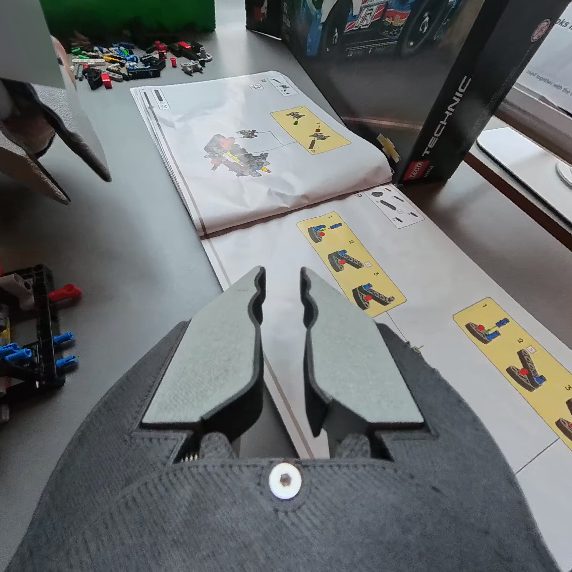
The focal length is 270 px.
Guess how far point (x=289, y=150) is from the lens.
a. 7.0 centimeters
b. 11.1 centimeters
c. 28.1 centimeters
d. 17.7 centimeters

c

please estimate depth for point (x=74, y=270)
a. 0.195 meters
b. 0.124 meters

a

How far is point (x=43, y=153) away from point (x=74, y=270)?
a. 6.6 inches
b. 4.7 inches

b

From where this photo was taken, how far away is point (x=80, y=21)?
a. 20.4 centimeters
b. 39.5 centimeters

b

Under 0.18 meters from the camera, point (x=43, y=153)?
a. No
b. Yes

a

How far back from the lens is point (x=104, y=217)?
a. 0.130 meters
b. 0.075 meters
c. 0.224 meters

c

